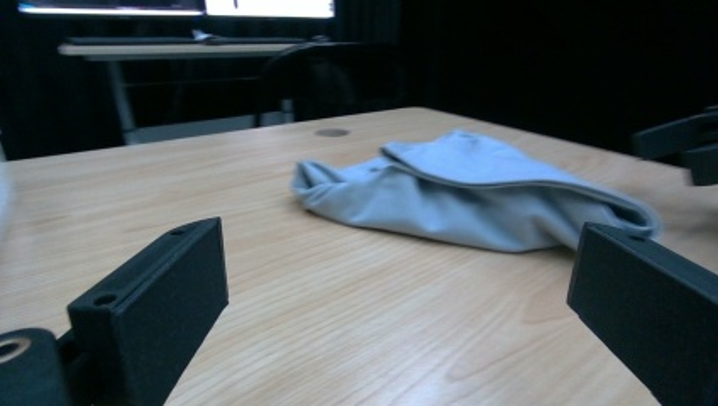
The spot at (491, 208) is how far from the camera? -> about 25.2cm
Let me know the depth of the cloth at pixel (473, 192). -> about 26.0cm
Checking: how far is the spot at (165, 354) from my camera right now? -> about 6.5cm
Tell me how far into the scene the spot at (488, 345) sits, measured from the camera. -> about 17.4cm
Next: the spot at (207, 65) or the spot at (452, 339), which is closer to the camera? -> the spot at (452, 339)
